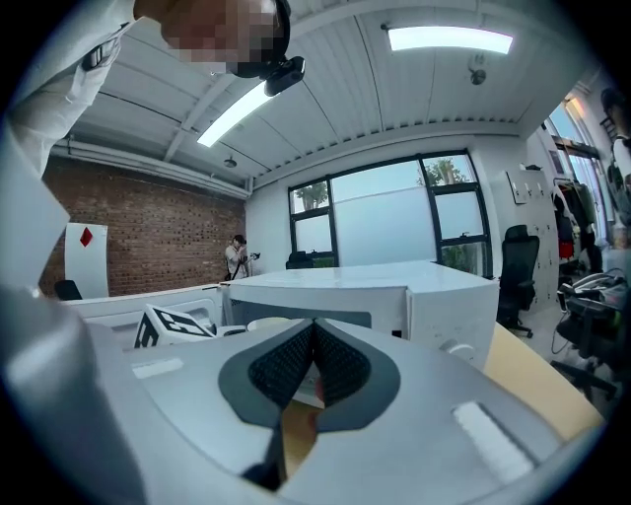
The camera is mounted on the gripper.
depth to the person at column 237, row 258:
2.29 m
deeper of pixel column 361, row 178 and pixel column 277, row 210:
pixel column 277, row 210
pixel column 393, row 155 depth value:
2.03 m
